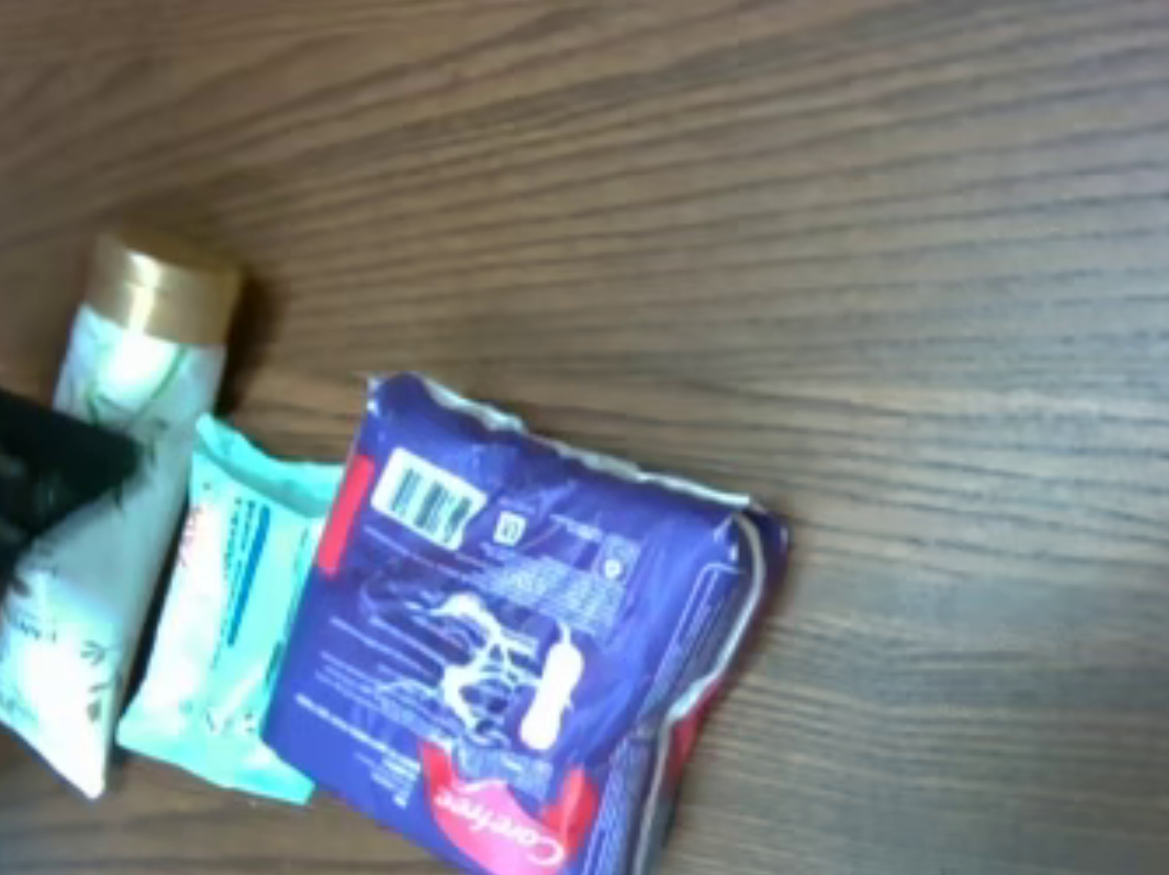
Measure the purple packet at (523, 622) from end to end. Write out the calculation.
Actual size ~ 12.5 cm
Endpoints: (440, 850), (586, 453)
Size in pixels = sqrt((586 - 440)**2 + (850 - 453)**2) = 423 px
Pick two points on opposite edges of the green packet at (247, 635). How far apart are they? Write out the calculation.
Actual size ~ 11.9 cm
Endpoints: (210, 779), (292, 464)
Size in pixels = sqrt((292 - 210)**2 + (779 - 464)**2) = 325 px
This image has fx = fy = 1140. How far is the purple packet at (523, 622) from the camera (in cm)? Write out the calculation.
Distance from the camera = focal length * actual size / size in pixels = 1140 * 12.5 / 423 = 33.7 cm
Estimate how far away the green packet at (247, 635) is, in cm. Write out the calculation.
Distance from the camera = focal length * actual size / size in pixels = 1140 * 11.9 / 325 = 41.7 cm
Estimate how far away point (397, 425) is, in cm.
34.1
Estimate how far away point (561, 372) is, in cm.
37.2
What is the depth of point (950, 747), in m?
0.33
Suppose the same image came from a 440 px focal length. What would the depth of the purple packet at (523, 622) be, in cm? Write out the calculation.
Distance from the camera = focal length * actual size / size in pixels = 440 * 12.5 / 423 = 13.0 cm
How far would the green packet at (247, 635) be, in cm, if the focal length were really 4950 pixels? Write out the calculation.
Distance from the camera = focal length * actual size / size in pixels = 4950 * 11.9 / 325 = 181.2 cm
